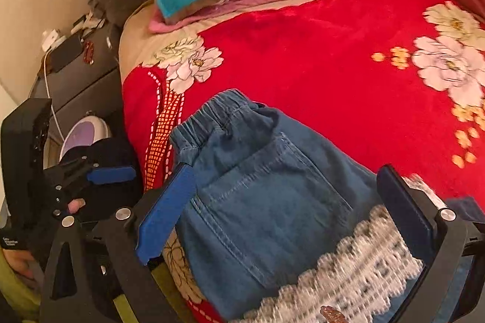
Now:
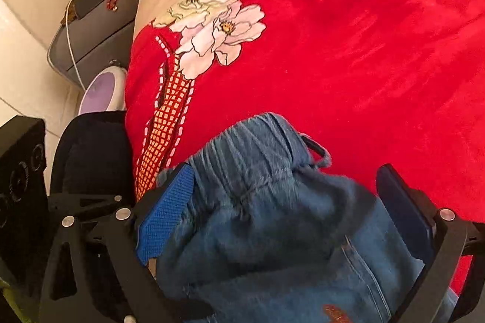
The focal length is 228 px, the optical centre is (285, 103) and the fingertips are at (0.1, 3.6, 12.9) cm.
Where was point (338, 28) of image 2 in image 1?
[270, 53]
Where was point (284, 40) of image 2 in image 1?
[237, 64]
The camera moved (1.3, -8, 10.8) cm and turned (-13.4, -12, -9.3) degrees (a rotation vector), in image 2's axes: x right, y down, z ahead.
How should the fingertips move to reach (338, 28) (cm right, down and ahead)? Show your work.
Match in image 1: (270, 53)
Lens distortion: small
With the camera's turn undone = (270, 53) rotated by (13.4, 12, 9.3) degrees = (333, -6)
Disparity in y = -6 − 28 = -34 px
Pixels from centre = -6 − 103 = -109 px
Depth = (focal length × move down − pixels from centre × move ahead) / disparity = (228 × (-8) − (-109) × 10.8) / (-34) = (-1824 − (-1177.2)) / (-34) = -646.8 / (-34) = 19.0 cm
Right of the camera ≈ 4.6 cm
Down from the camera ≈ -6.7 cm
Offset = (right, down, depth) − fingertips = (4.6, -6.7, 19.0) − (0.1, 3.6, 12.9) = (4.5, -10.3, 6.1) cm
Between the fingers? no
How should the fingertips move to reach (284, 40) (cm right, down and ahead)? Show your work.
Match in image 1: (237, 64)
Lens distortion: small
With the camera's turn undone = (237, 64) rotated by (13.4, 12, 9.3) degrees = (296, 3)
Disparity in y = 3 − 40 = -37 px
Pixels from centre = 3 − 103 = -100 px
Depth = (focal length × move down − pixels from centre × move ahead) / disparity = (228 × (-8) − (-100) × 10.8) / (-37) = (-1824 − (-1080)) / (-37) = -744 / (-37) = 20.1 cm
Right of the camera ≈ -0.1 cm
Down from the camera ≈ -5.7 cm
Offset = (right, down, depth) − fingertips = (-0.1, -5.7, 20.1) − (0.1, 3.6, 12.9) = (-0.2, -9.3, 7.2) cm
Between the fingers? no
